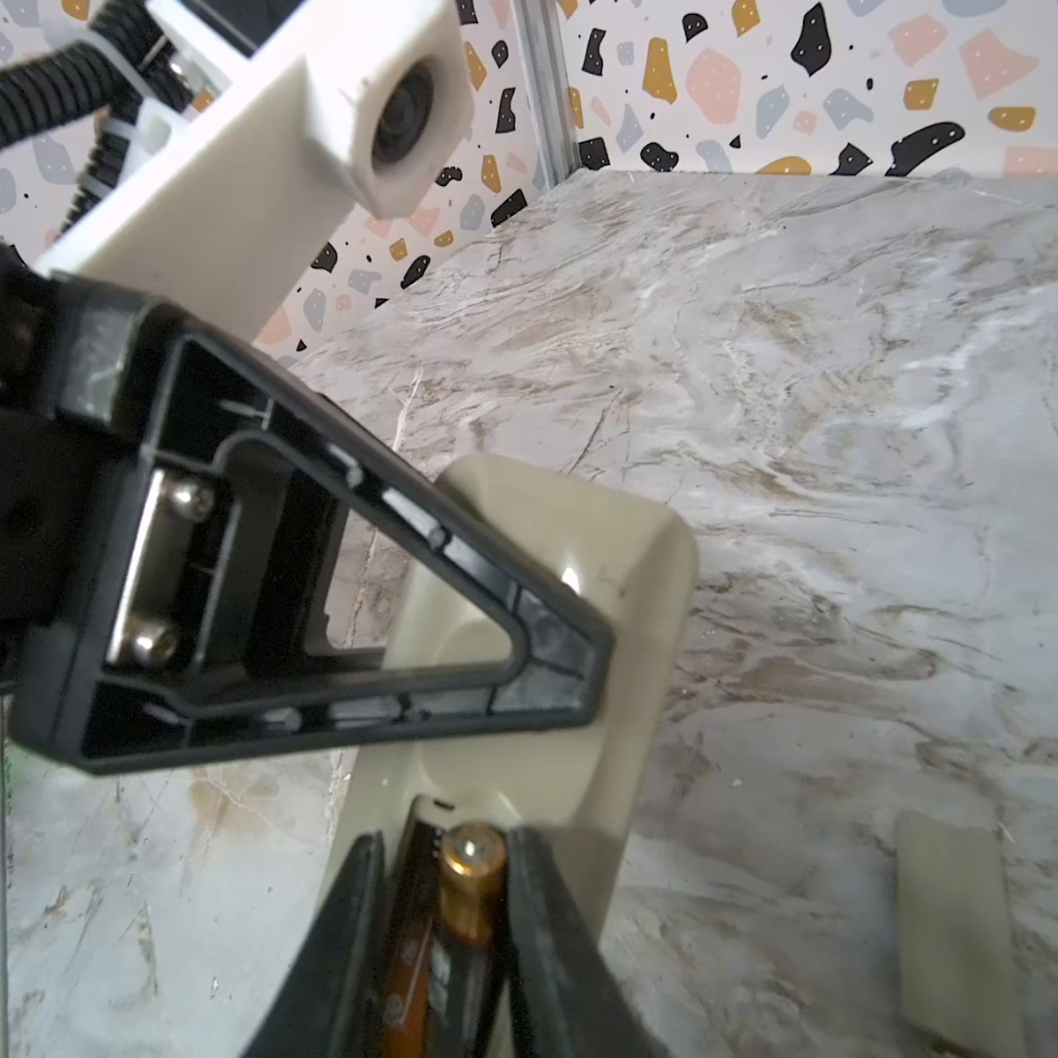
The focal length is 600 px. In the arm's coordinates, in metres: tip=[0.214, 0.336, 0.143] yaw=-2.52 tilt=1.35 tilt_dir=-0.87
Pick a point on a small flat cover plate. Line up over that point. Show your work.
Small flat cover plate: pixel (950, 915)
Spot straight below the gripper: (443, 866)
Gap right in the picture ≈ 0.106 m
Gap up in the picture ≈ 0.020 m (measured in the arm's xy plane; from this camera angle, the point appears below the landing spot)
Picture right, in the arm's axes = (cos(yaw), sin(yaw)) = (cos(-2.52), sin(-2.52)) = (-0.813, -0.582)
Picture up, in the arm's axes = (-sin(yaw), cos(yaw)) = (0.582, -0.813)
Move = gap right × picture right + gap up × picture up = 0.106 × (-0.813, -0.582) + 0.020 × (0.582, -0.813) = (-0.075, -0.078) m
Goal = tip + move = (0.214, 0.336) + (-0.075, -0.078) = (0.139, 0.258) m
Length of the move = √((-0.075)² + (-0.078)²) = 0.108 m
Lined up already (within 0.02 m)? 0.108 ≥ 0.02, so no
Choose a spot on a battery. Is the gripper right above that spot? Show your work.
Battery: pixel (470, 871)
Spot straight below the gripper: (443, 866)
Gap right in the picture ≈ 0.007 m
Gap up in the picture ≈ -0.005 m
Picture right, in the arm's axes = (cos(yaw), sin(yaw)) = (cos(-2.52), sin(-2.52)) = (-0.813, -0.582)
Picture up, in the arm's axes = (-sin(yaw), cos(yaw)) = (0.582, -0.813)
Move = gap right × picture right + gap up × picture up = 0.007 × (-0.813, -0.582) + (-0.005) × (0.582, -0.813) = (-0.009, 0.000) m
Goal = tip + move = (0.214, 0.336) + (-0.009, 0.000) = (0.205, 0.336) m
Length of the move = √((-0.009)² + 0.000²) = 0.009 m
Lined up (within 0.02 m)? 0.009 < 0.02, so yes
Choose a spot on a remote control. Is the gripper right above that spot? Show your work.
Remote control: pixel (622, 549)
Spot straight below the gripper: (443, 866)
Gap right in the picture ≈ 0.039 m
Gap up in the picture ≈ 0.031 m
Picture right, in the arm's axes = (cos(yaw), sin(yaw)) = (cos(-2.52), sin(-2.52)) = (-0.813, -0.582)
Picture up, in the arm's axes = (-sin(yaw), cos(yaw)) = (0.582, -0.813)
Move = gap right × picture right + gap up × picture up = 0.039 × (-0.813, -0.582) + 0.031 × (0.582, -0.813) = (-0.014, -0.048) m
Goal = tip + move = (0.214, 0.336) + (-0.014, -0.048) = (0.200, 0.288) m
Length of the move = √((-0.014)² + (-0.048)²) = 0.050 m
Lined up (within 0.02 m)? 0.050 ≥ 0.02, so no
